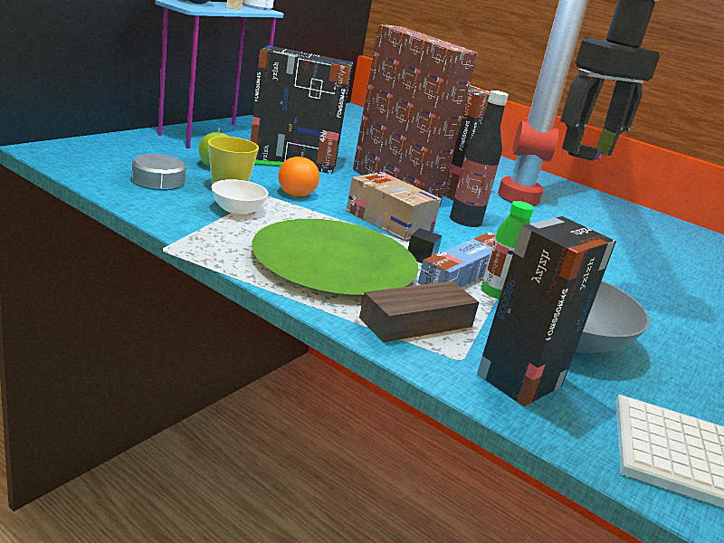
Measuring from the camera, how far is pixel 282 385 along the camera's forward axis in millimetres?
2093

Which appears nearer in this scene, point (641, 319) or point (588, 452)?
point (588, 452)

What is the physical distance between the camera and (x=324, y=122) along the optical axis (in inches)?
51.09

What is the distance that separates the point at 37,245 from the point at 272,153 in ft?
1.559

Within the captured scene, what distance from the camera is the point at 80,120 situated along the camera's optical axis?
4.154 feet

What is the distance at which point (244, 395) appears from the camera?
2018 mm

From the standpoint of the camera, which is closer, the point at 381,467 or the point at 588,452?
the point at 588,452

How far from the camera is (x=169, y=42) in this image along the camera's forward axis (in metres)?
1.355

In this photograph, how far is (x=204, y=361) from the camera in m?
1.851

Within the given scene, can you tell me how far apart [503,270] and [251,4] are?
0.781 m

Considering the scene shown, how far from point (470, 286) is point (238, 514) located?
3.090 feet

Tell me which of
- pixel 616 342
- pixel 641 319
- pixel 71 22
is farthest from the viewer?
pixel 71 22

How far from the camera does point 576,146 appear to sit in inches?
36.61

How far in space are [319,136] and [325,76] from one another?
0.112 meters

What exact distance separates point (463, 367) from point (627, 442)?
0.632ft

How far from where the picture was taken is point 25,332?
1.356m

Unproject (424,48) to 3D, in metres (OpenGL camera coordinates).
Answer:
(0.107, 0.380, -1.176)

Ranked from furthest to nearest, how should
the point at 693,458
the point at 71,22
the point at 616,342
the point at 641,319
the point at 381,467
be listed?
the point at 381,467 > the point at 71,22 > the point at 641,319 > the point at 616,342 > the point at 693,458

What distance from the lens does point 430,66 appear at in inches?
46.11

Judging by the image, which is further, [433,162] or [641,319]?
[433,162]

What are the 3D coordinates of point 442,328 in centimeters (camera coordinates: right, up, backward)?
(10.2, -7.2, -86.6)

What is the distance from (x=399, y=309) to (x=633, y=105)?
0.442 meters

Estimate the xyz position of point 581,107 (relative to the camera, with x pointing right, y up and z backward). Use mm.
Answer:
(286, 214, -899)
